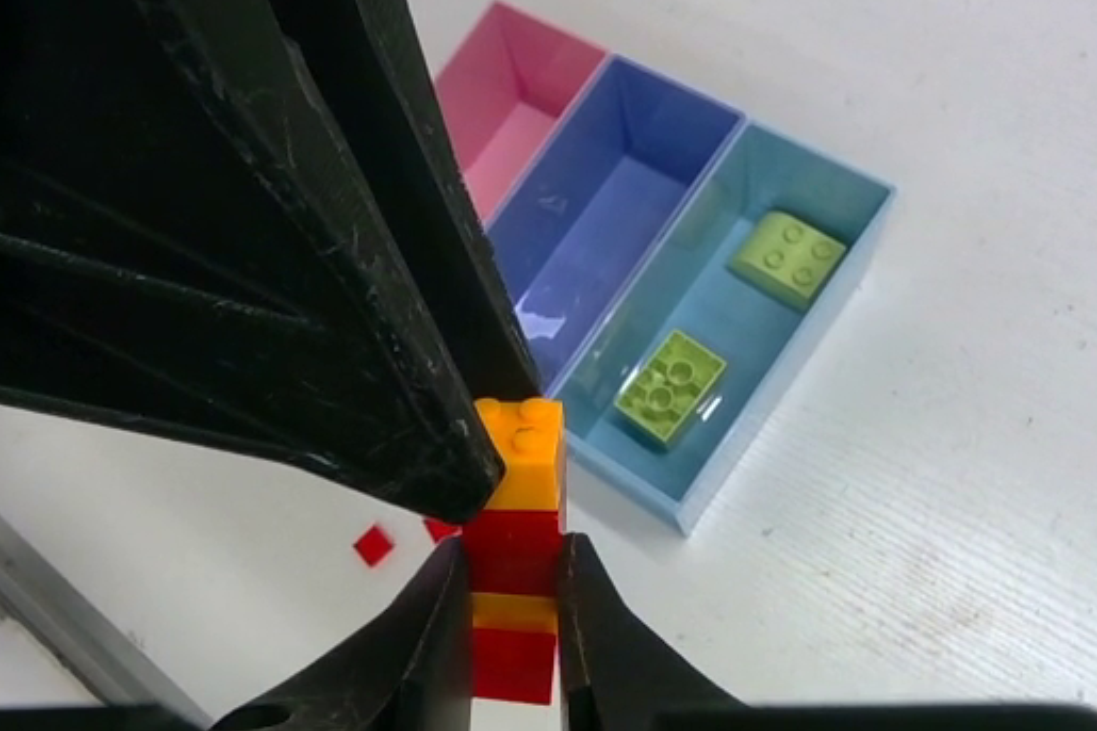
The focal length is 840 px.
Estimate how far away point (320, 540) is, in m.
0.444
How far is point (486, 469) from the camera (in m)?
0.122
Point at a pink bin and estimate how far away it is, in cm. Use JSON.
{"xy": [518, 69], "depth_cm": 45.8}
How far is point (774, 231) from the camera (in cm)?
40.9
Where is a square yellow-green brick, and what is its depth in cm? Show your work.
Location: (784, 258)
Edges: (766, 290), (808, 223)
Span in pixels = sqrt((808 - 766)^2 + (290 - 223)^2) = 79 px
True span: about 3.7 cm
Depth = focal length * true span / span in pixels = 840 * 3.7 / 79 = 39.3 cm
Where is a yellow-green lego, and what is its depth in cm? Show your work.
Location: (661, 399)
Edges: (639, 427), (704, 346)
Span in pixels = sqrt((704 - 639)^2 + (427 - 346)^2) = 104 px
True span: about 5.0 cm
Depth = focal length * true span / span in pixels = 840 * 5.0 / 104 = 40.4 cm
